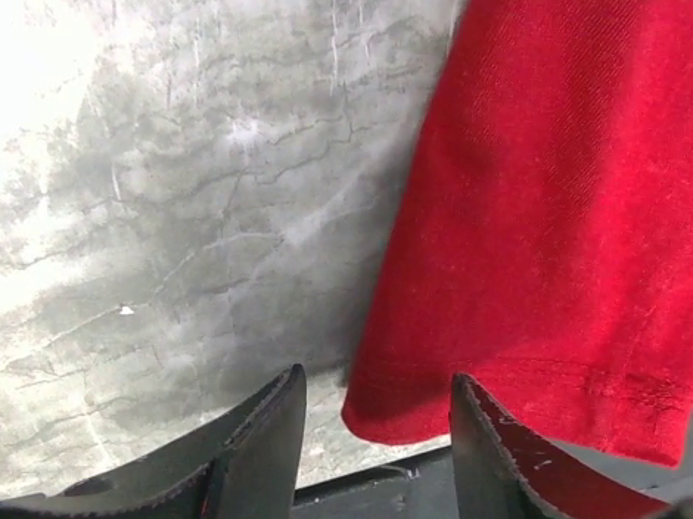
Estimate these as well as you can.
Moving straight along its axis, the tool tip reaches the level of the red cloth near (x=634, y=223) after 1.1in.
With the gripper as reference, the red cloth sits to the right.
